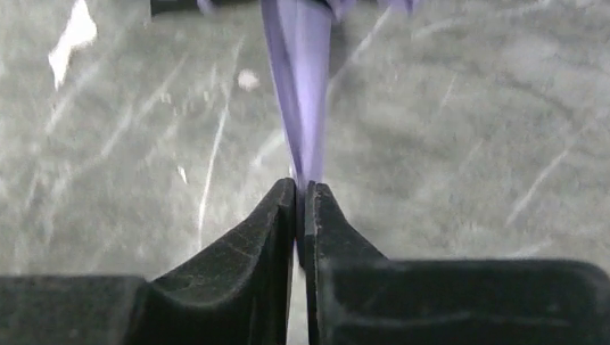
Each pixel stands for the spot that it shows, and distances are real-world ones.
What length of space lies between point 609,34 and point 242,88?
12.7 cm

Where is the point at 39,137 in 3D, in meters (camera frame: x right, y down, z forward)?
(-0.116, -0.016, 0.219)

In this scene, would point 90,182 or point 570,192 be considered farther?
point 90,182

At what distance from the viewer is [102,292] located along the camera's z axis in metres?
0.034

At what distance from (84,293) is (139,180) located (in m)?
0.181

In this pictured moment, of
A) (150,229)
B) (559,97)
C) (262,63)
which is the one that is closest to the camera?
(559,97)

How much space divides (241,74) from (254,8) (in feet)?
0.083

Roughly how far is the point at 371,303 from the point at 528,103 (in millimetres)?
148

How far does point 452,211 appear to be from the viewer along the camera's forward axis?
0.561ft

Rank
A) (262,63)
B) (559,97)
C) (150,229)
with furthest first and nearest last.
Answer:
(150,229) → (262,63) → (559,97)

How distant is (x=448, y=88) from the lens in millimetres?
166

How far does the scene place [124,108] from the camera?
205 millimetres

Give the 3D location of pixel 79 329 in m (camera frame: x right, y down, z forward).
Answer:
(-0.014, 0.010, 0.033)

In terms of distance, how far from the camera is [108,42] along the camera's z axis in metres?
0.203

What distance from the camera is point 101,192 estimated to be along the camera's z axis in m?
0.213

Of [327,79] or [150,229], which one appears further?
[150,229]

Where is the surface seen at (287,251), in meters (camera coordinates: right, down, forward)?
(-0.003, 0.014, 0.093)

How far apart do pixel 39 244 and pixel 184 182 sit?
0.079m

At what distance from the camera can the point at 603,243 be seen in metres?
0.158

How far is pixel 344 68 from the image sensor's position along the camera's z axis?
176 mm

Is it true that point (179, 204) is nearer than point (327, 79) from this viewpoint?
No

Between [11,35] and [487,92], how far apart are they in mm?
202

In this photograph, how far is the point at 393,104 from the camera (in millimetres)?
172
